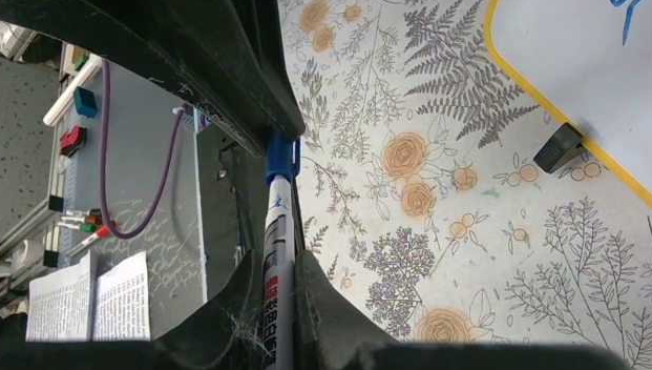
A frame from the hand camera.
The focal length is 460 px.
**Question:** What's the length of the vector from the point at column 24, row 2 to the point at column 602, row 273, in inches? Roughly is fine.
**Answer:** 12

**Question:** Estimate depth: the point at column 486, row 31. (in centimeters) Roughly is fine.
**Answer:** 33

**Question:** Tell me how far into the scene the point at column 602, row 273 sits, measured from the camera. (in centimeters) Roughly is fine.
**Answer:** 28

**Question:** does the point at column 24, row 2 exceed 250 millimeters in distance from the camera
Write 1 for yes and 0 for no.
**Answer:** 0

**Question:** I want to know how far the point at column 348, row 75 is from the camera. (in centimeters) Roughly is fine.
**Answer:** 45

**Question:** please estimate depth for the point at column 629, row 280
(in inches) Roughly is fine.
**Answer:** 11

